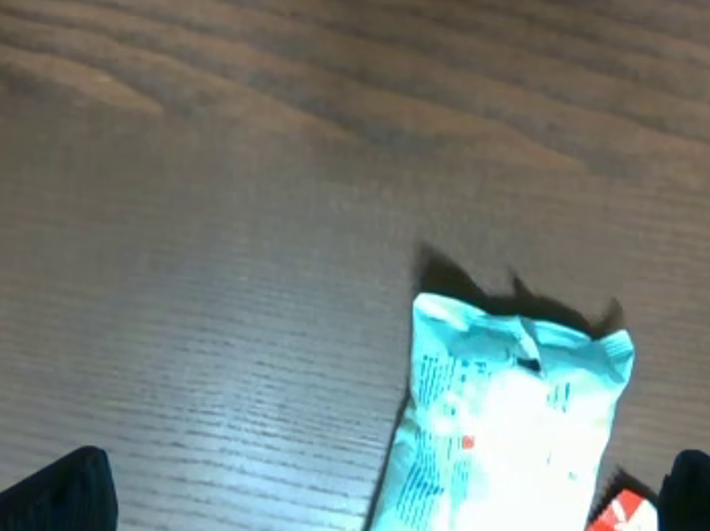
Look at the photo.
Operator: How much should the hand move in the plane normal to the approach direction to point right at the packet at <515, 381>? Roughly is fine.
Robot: right 5 cm / down 7 cm
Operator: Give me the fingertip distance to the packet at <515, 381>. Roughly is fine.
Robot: 14 cm
